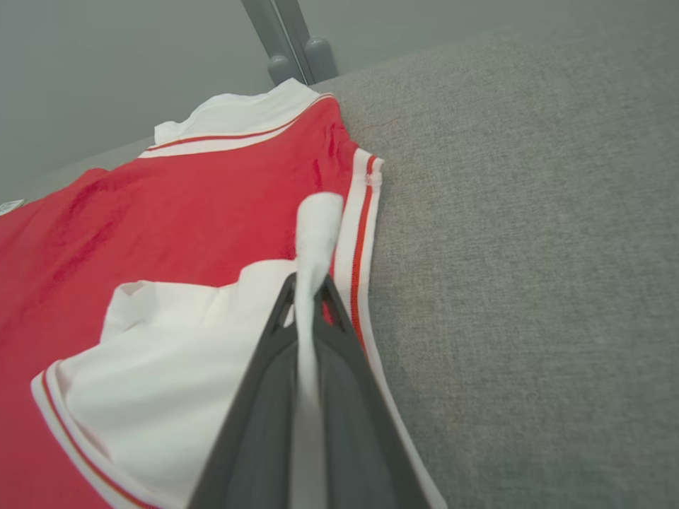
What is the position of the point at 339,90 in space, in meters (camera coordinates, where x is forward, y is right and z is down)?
(0.238, 0.000, -0.112)

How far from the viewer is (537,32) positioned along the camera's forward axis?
0.702 ft

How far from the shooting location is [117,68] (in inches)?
19.78

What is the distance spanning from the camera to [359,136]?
0.206 m

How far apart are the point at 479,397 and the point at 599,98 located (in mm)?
155

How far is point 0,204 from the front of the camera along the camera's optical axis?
0.317 meters

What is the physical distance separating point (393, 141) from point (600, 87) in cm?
10.1

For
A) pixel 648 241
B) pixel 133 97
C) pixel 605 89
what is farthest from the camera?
pixel 133 97

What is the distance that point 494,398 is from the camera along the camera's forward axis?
0.124 meters

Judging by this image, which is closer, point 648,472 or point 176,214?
point 648,472

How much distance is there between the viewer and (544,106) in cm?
18.3

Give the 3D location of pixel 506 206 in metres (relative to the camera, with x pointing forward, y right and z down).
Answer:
(0.159, 0.071, -0.021)

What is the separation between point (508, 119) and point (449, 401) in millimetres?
140

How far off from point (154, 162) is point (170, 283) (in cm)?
11.6

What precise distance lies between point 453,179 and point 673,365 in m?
0.103

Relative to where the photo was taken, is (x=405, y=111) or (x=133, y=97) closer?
(x=405, y=111)

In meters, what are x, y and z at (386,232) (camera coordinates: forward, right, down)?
(0.166, 0.021, -0.010)

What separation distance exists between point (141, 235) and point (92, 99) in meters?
0.515

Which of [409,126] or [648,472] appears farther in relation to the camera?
[409,126]

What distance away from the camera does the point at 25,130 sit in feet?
1.894

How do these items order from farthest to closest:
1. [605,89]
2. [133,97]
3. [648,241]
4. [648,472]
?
[133,97] → [605,89] → [648,241] → [648,472]

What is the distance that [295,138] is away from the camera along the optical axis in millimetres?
211

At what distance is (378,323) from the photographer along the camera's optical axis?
14.5 centimetres
